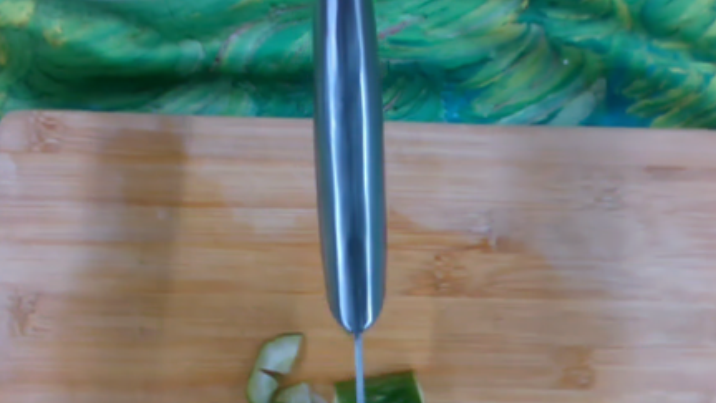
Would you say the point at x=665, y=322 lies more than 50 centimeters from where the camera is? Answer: no
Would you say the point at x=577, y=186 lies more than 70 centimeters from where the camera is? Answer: no
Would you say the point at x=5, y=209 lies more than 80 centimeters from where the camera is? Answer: no
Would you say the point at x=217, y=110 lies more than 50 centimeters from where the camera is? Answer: no
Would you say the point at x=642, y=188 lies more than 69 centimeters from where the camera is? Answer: no
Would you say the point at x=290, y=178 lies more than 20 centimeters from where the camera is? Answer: yes
